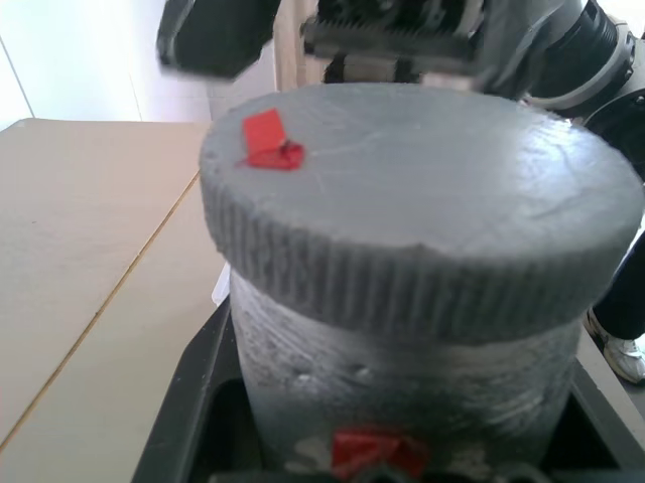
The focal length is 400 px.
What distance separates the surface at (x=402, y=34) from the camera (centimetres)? 10.3 centimetres
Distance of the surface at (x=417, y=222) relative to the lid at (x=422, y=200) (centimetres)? 0.5 centimetres
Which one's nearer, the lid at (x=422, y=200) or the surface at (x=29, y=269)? the lid at (x=422, y=200)
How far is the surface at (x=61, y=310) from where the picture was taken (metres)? 0.321 metres
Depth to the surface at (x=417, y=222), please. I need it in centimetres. 4.9 centimetres
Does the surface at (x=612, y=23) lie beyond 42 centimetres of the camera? nope
